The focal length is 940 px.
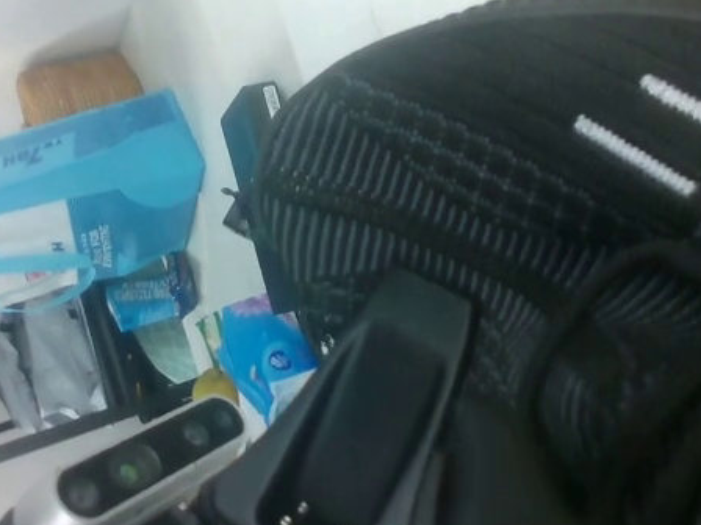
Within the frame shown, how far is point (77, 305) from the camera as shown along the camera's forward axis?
182.7 cm

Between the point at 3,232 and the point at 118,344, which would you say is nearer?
the point at 3,232

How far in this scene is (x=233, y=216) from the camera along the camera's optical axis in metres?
0.908

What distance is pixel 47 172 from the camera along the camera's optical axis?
112.4cm

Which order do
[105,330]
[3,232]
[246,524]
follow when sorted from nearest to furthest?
[246,524]
[3,232]
[105,330]

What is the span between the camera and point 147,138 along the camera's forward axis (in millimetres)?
1167

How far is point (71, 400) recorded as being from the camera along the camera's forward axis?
6.062 ft

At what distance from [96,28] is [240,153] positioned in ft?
1.898

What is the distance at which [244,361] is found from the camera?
2.882 feet

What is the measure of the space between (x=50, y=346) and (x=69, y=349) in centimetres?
3.7

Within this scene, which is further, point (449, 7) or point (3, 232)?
point (3, 232)

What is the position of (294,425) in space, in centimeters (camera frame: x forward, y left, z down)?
(22.2, 1.3, 3.9)

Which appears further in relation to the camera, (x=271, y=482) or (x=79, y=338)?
(x=79, y=338)

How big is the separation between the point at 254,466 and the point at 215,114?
88.1 centimetres

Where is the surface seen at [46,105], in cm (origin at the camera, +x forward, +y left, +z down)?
(133.2, 43.6, -22.6)

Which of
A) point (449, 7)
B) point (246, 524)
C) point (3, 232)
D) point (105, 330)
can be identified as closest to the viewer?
point (246, 524)

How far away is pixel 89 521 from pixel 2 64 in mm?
1217

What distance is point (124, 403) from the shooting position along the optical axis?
6.118ft

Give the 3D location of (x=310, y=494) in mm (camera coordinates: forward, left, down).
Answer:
(219, 9, 55)

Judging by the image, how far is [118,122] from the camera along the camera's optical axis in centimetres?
117.5

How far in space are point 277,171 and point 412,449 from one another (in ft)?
0.233

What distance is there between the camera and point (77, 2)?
1212 mm

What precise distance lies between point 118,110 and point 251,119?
44.6 centimetres
